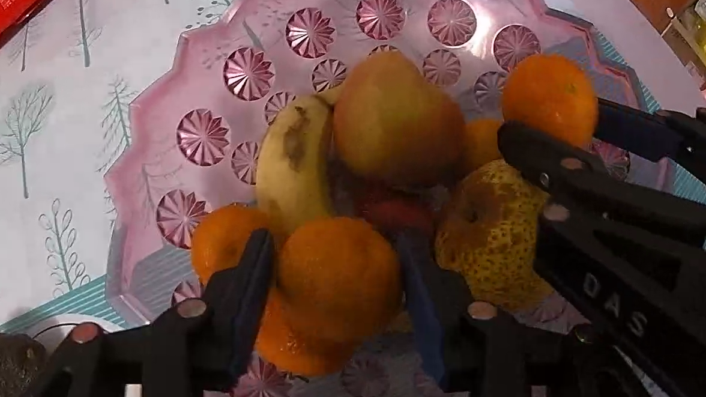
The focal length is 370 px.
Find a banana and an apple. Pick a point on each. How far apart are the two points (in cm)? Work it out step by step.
Banana: at (291, 160), depth ≈ 17.2 cm
Apple: at (394, 125), depth ≈ 15.3 cm
Gap in the image plane ≈ 4.8 cm
Depth gap = 17.2 − 15.3 = 1.9 cm
Distance = √(gap in the image plane² + depth gap²) = √(4.8² + 1.9²) = 5.2 cm
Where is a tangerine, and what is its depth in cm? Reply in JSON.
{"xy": [339, 280], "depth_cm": 9.5}
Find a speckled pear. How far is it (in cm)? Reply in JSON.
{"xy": [488, 238], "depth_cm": 13.5}
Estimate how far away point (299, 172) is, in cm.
17.1
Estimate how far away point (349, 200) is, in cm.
17.7
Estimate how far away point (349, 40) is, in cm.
21.3
